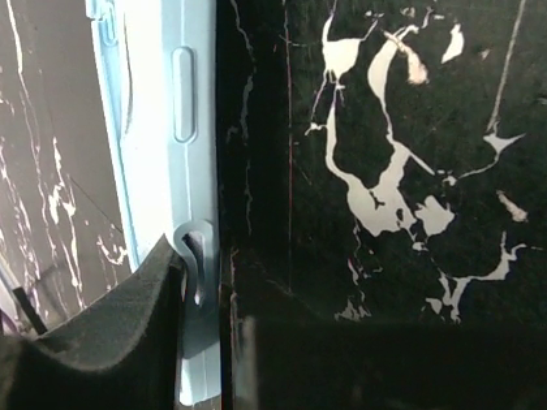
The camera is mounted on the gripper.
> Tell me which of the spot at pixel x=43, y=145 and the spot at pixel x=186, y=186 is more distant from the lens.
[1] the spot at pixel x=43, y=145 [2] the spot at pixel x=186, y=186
1
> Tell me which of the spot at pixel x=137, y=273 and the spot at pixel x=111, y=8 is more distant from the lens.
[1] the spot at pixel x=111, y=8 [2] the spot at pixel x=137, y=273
1
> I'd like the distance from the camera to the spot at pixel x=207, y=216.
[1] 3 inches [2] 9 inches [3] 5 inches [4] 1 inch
3
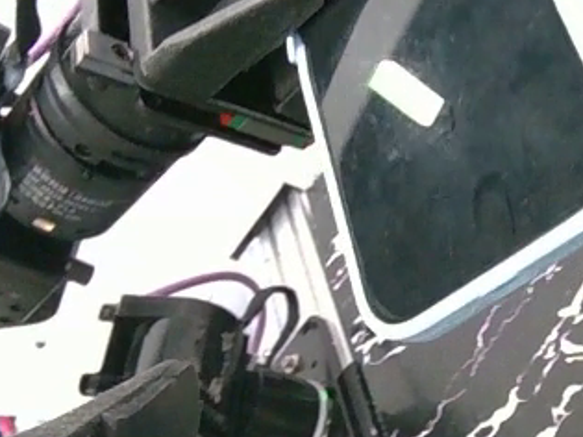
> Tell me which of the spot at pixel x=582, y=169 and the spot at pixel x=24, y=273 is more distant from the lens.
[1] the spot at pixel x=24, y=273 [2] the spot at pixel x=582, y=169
1
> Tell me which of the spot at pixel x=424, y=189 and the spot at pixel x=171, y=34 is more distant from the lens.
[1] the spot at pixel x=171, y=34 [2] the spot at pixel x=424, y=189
1
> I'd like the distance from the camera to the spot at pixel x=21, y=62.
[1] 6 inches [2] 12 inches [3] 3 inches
2
